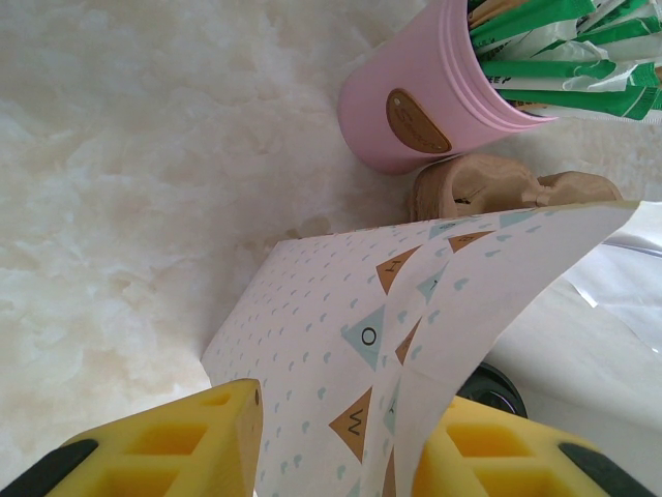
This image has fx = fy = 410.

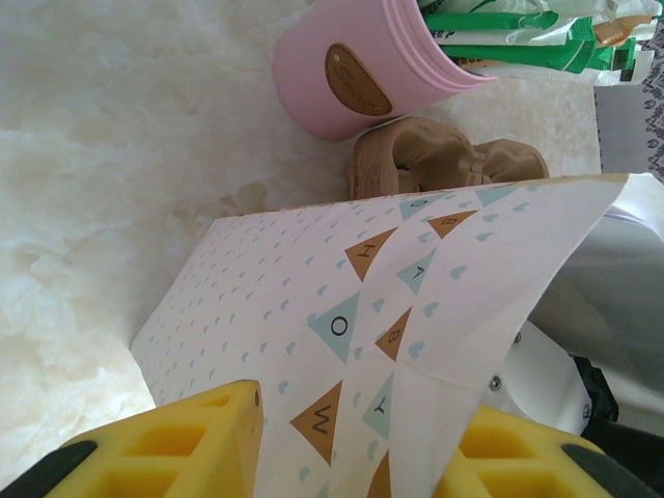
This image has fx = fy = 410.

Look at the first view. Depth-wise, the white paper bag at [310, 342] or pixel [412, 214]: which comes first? white paper bag at [310, 342]
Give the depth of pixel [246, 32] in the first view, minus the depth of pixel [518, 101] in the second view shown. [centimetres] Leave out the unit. -19
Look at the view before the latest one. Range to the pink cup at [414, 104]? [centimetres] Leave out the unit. 27
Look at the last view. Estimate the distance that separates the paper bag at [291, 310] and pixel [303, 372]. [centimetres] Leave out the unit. 3
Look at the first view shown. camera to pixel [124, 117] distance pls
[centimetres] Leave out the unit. 29
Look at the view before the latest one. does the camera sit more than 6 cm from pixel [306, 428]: Yes
